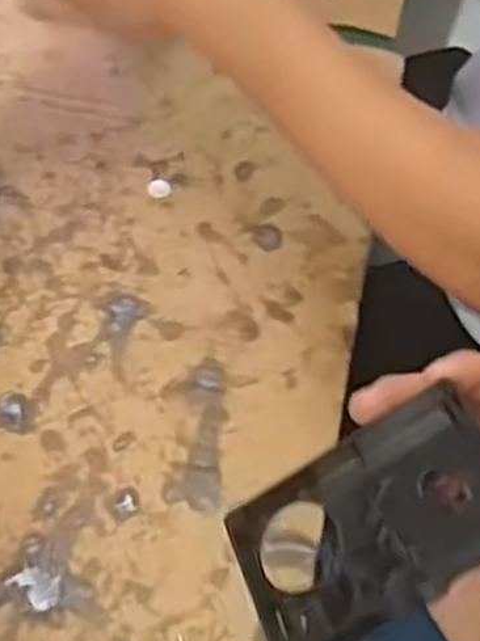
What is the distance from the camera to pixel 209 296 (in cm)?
55.7

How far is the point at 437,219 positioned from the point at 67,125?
325 millimetres

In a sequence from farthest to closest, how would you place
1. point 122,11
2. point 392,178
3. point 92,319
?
point 92,319 > point 122,11 > point 392,178

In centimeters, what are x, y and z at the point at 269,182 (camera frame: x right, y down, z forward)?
(2.1, -9.7, 61.3)

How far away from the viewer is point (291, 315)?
1.809 ft

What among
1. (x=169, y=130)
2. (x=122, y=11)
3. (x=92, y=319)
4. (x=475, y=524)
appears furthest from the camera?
(x=169, y=130)

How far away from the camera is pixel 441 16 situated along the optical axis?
130.5 cm

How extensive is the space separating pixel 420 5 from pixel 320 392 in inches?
38.35

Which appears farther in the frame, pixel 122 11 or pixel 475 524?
pixel 122 11

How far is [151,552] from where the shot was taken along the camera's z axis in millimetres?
467

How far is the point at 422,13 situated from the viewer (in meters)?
1.317

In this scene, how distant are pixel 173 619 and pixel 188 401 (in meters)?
0.122

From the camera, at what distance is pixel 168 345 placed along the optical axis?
21.08 inches

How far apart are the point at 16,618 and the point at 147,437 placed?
4.60 inches

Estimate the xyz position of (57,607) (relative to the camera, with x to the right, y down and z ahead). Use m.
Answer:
(-0.093, 0.145, 0.449)

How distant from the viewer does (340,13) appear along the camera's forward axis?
714mm

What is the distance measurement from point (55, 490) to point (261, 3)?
285mm

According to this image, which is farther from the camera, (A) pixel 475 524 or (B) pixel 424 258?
(B) pixel 424 258

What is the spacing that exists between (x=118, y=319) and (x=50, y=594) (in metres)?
0.170

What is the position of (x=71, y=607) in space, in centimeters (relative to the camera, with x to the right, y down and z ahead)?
(-8.6, 14.5, 45.0)

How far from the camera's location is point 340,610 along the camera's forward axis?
0.311 meters

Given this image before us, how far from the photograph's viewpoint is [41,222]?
22.97 inches

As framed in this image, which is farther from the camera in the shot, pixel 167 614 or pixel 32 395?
pixel 32 395
